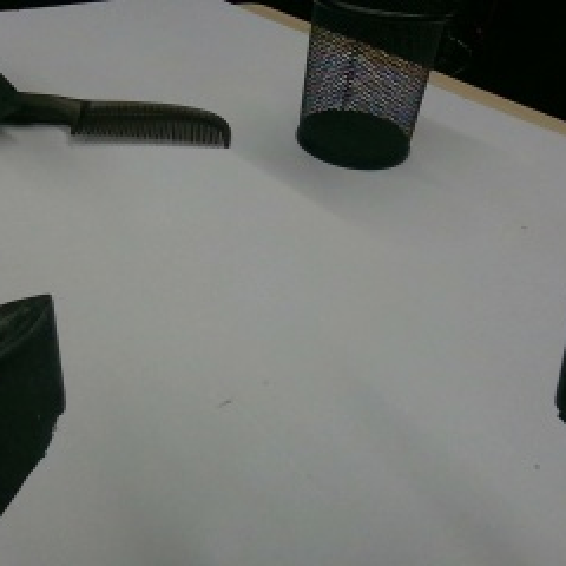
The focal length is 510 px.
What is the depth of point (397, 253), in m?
0.279
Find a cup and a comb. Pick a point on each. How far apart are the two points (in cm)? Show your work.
Cup: at (376, 36), depth: about 29.1 cm
Comb: at (104, 121), depth: about 35.0 cm
Gap across the image: about 17.6 cm
Depth gap = 35.0 - 29.1 = 5.9 cm
Distance = sqrt(gap across the image^2 + depth gap^2) = sqrt(17.6^2 + 5.9^2) = 18.6 cm
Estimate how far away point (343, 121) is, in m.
0.329
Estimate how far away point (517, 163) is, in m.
0.371
